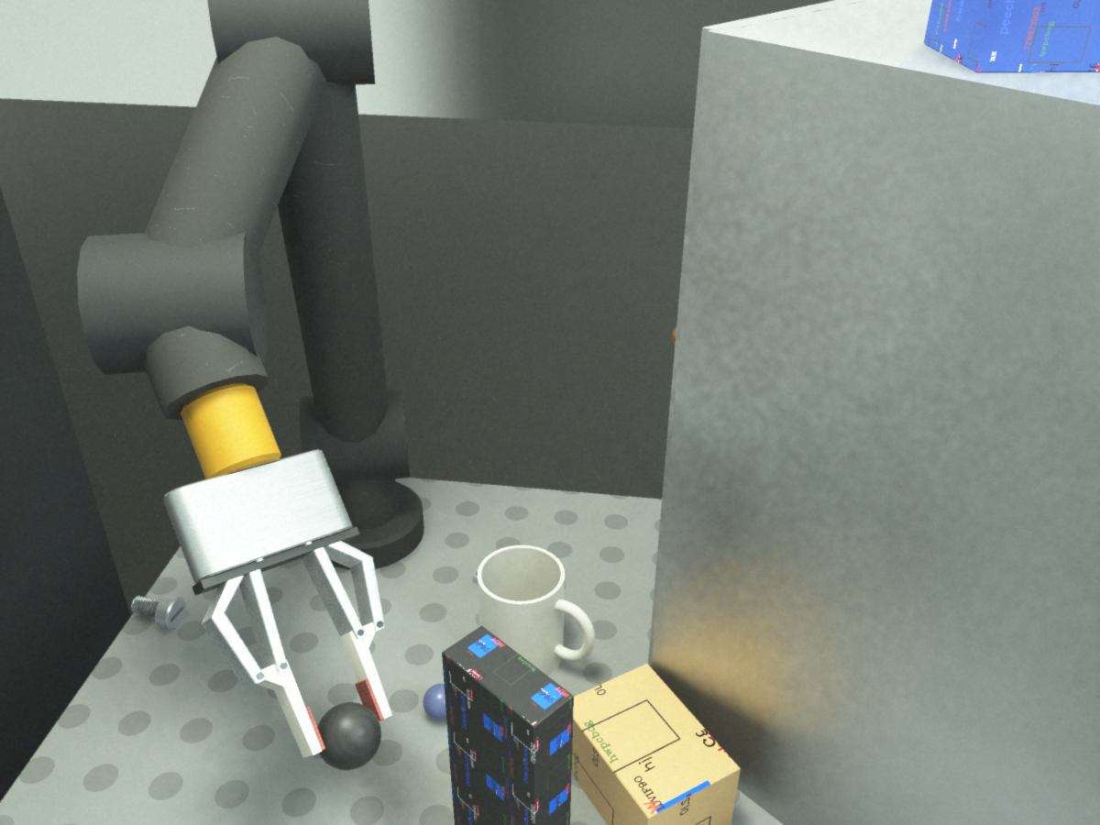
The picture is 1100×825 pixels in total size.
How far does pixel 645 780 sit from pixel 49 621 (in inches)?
31.31

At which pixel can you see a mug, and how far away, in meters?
[530,618], 0.818 meters

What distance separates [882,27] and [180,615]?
0.77 metres

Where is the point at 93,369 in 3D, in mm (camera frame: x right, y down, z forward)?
(-1340, -125, 2850)

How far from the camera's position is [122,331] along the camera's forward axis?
59.5 centimetres

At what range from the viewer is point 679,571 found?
2.360ft

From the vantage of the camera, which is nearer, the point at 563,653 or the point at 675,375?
the point at 675,375

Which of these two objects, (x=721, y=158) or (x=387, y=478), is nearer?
(x=721, y=158)

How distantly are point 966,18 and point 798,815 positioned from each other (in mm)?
553

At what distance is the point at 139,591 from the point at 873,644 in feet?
5.95

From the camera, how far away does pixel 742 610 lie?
2.244ft

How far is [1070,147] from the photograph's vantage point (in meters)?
0.42

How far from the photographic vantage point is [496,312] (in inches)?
125.63

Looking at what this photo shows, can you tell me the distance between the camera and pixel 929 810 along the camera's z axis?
62.2 cm

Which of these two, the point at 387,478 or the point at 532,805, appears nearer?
the point at 532,805

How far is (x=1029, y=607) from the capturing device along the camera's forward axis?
0.52 m

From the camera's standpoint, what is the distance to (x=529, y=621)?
2.689 ft

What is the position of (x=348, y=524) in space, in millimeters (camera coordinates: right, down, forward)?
(-132, 74, 638)
